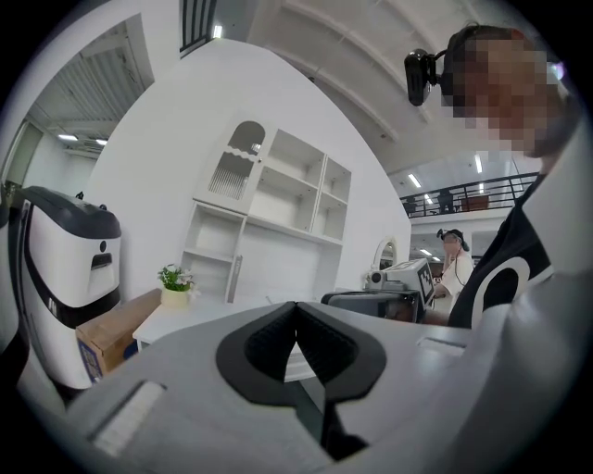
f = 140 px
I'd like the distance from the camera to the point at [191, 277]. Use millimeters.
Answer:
532 mm
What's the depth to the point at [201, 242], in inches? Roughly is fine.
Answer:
33 in
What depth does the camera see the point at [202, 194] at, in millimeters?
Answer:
637 mm
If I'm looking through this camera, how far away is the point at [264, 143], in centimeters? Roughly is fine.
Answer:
79 cm
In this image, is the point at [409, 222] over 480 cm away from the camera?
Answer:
nope
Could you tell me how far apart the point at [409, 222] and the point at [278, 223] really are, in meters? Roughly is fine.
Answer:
2.53 m
